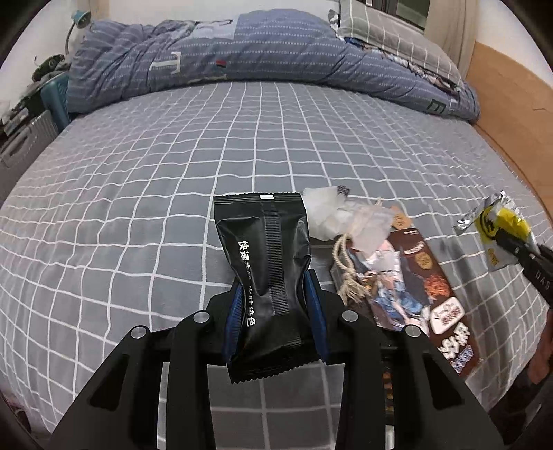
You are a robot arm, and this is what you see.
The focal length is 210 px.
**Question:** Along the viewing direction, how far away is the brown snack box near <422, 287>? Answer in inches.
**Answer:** Approx. 5.2 inches

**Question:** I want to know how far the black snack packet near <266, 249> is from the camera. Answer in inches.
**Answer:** Approx. 4.8 inches

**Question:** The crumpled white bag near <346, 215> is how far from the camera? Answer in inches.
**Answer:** Approx. 6.9 inches

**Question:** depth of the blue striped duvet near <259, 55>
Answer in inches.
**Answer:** Approx. 20.6 inches

